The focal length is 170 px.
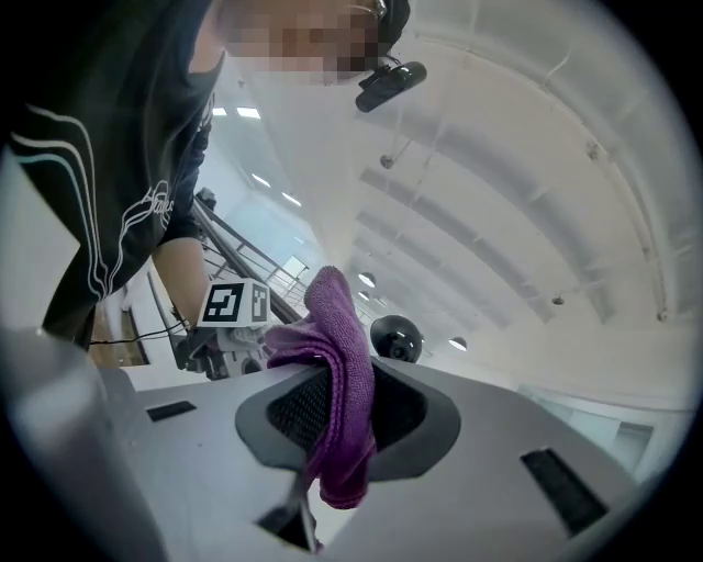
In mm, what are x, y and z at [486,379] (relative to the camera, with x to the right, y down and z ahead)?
(4128, 3154, 3783)

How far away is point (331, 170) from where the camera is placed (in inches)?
118.88

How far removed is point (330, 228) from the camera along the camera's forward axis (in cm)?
473.6

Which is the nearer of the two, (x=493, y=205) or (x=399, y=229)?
(x=493, y=205)

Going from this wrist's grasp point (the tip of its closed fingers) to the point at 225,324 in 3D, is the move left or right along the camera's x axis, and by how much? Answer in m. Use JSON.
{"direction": "left", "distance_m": 0.142}

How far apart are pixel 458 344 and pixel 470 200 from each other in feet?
11.993

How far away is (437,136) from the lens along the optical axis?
1.697 metres

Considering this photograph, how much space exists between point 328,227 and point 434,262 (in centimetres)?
325.1

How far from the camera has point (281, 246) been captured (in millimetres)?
5959

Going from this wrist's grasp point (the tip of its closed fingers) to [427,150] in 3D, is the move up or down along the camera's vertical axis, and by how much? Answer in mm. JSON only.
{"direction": "up", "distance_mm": 2013}

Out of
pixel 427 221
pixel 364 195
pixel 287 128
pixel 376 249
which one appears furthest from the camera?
pixel 376 249

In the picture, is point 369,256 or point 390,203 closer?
point 390,203

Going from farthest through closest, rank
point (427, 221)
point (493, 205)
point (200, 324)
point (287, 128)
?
point (427, 221) > point (493, 205) > point (287, 128) > point (200, 324)

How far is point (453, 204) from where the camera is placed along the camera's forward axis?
9.030 ft

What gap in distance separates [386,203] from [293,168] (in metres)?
2.460

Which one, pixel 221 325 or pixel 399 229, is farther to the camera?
pixel 399 229

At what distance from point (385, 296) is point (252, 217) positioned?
684.0cm

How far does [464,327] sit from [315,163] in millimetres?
6992

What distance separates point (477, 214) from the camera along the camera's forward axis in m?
2.516

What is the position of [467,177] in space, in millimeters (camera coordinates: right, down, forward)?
(1806, -1563, 2051)

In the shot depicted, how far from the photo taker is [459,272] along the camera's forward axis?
4.103m

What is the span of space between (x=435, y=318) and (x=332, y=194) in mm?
6060

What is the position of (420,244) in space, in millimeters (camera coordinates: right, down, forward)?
(1913, -920, 4406)

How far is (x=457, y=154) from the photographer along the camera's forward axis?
70.12 inches

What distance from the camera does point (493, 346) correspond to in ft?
13.835

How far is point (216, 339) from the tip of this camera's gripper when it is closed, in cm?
16.1

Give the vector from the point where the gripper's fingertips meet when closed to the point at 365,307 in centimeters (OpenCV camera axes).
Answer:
(67.9, 150.8, 813.3)
